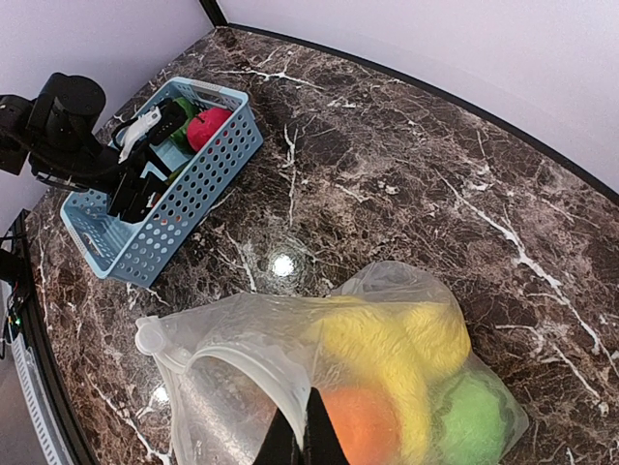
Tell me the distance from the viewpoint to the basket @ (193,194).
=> roughly 0.40 m
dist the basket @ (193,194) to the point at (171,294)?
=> roughly 0.13 m
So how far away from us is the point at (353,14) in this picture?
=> roughly 0.44 m
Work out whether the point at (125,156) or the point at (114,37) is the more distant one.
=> the point at (114,37)
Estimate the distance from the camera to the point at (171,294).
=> roughly 0.40 m
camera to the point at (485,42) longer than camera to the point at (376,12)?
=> no
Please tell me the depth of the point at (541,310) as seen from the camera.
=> roughly 0.27 m
